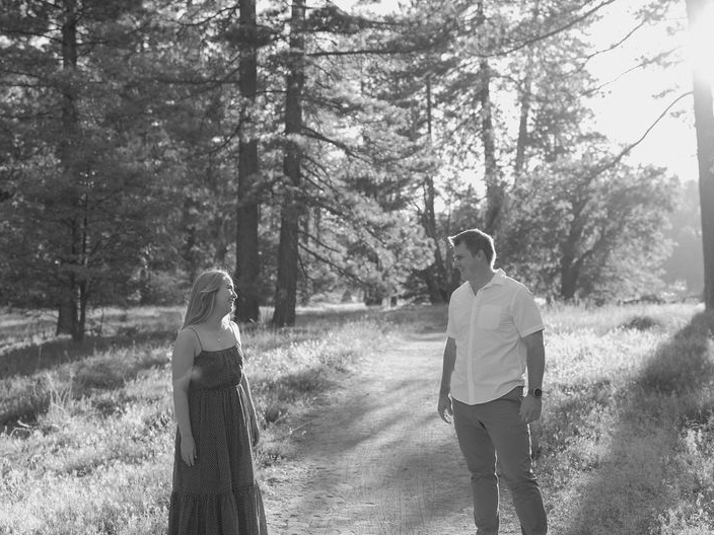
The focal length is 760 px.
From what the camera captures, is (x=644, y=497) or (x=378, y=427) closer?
(x=644, y=497)

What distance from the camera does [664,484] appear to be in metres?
6.08

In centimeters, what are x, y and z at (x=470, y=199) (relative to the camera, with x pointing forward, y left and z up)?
(2744, -412, 249)

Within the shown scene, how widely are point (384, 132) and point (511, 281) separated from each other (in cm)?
1431

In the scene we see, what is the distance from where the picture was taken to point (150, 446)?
841 cm

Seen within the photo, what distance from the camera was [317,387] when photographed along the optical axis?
11.4 m

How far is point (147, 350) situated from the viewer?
1632cm

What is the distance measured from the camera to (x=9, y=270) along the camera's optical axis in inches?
675

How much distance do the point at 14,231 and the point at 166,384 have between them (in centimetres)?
768

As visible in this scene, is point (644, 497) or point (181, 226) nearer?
point (644, 497)

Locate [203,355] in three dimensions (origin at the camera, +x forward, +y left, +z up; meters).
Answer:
(5.02, 1.02, -0.58)

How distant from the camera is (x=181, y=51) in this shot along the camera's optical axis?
20.1 m

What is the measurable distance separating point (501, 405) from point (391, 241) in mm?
14266

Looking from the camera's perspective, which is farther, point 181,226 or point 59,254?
point 181,226

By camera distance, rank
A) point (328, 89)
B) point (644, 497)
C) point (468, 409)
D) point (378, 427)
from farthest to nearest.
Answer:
1. point (328, 89)
2. point (378, 427)
3. point (644, 497)
4. point (468, 409)

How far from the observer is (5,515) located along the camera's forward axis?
253 inches

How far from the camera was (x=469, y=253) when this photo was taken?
4948mm

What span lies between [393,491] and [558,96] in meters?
12.1

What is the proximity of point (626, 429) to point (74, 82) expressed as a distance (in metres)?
15.8

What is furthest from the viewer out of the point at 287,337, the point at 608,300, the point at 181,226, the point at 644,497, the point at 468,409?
the point at 608,300

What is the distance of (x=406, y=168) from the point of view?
18520 mm

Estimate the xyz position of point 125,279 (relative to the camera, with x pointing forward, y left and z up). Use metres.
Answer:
(17.74, 5.39, -0.28)

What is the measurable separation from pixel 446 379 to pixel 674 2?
14.7 metres
